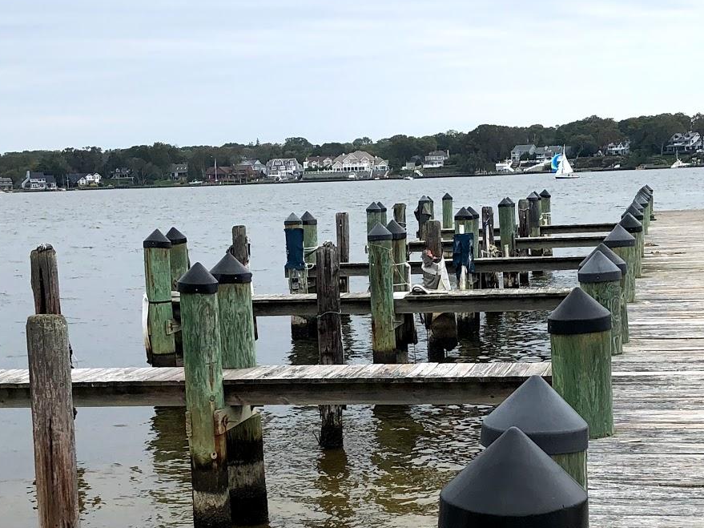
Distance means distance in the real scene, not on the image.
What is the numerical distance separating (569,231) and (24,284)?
80.7ft

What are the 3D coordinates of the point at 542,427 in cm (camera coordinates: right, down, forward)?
(58, 50, 376)

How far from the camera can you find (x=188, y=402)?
9.79 m

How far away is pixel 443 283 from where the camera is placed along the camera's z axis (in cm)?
1697

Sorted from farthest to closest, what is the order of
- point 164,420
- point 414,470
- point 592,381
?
point 164,420
point 414,470
point 592,381

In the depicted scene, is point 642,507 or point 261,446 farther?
point 261,446

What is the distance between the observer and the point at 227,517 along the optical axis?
408 inches

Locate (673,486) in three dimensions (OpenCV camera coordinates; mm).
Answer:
(1472, 1016, 5631)

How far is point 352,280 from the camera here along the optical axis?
38.6 metres

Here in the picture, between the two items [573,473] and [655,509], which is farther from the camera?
[655,509]

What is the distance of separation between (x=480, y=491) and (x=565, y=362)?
3445 millimetres

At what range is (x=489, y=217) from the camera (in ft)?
81.2

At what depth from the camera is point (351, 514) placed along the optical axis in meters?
11.6

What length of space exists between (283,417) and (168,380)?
6.64m

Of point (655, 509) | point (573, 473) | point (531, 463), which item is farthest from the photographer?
point (655, 509)

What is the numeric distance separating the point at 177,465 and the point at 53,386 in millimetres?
7475

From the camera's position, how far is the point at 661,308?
40.7 ft

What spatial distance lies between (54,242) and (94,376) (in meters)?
61.6

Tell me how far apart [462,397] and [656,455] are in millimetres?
3540

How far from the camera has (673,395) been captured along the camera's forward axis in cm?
779

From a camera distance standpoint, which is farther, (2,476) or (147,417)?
(147,417)

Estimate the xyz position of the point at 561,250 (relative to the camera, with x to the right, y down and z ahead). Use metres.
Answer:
(5.50, -0.36, 32.85)

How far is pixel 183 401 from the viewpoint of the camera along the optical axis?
9952mm
